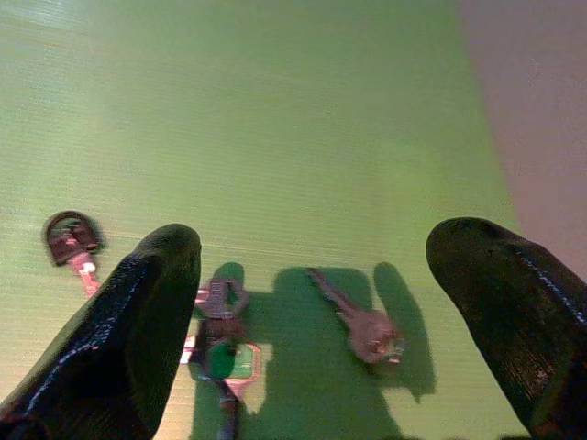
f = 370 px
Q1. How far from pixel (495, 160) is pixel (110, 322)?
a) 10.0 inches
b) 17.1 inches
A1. a

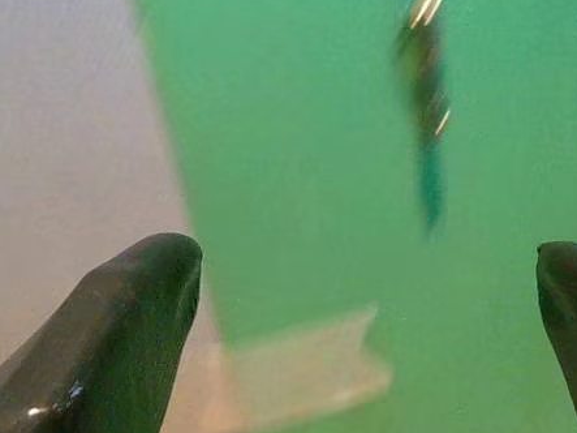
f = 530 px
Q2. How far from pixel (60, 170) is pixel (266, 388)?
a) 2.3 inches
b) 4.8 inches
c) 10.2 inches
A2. b

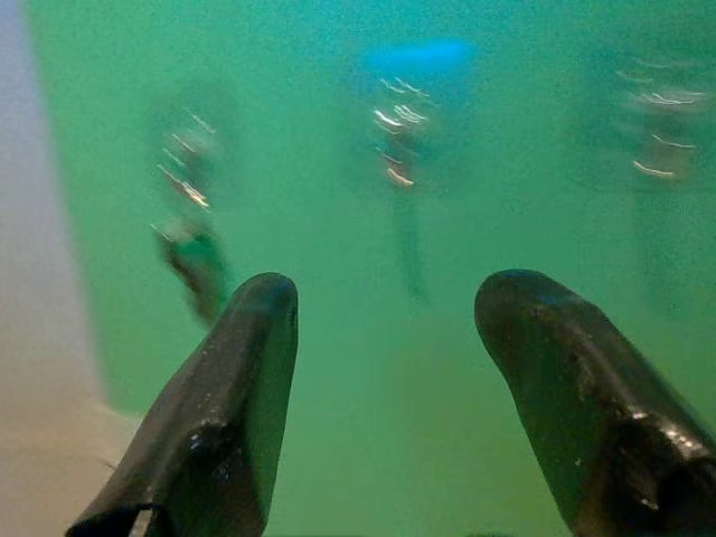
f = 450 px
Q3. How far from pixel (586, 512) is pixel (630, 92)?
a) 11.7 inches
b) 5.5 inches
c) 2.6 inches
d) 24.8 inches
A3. b

